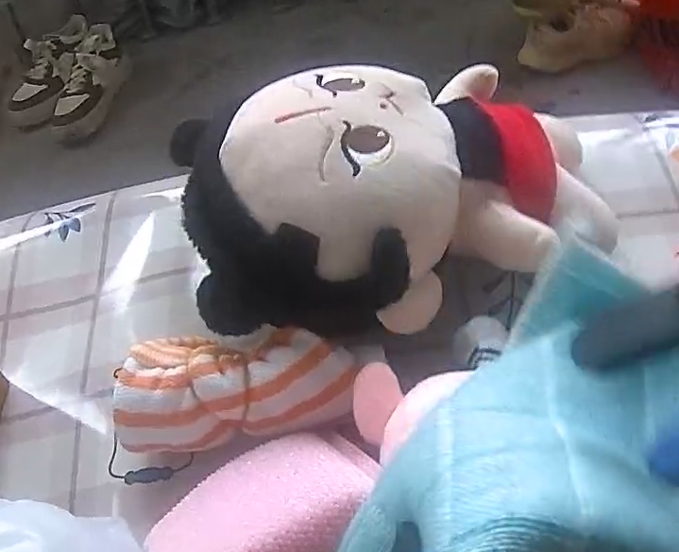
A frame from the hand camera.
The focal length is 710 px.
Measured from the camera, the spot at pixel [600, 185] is 42.6 cm away.
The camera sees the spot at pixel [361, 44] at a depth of 135.1 cm.
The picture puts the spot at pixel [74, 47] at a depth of 135.1 cm.
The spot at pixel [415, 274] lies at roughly 32.8 cm from the camera.
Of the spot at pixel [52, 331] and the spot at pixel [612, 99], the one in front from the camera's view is the spot at pixel [52, 331].
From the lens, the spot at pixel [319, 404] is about 31.8 cm away.
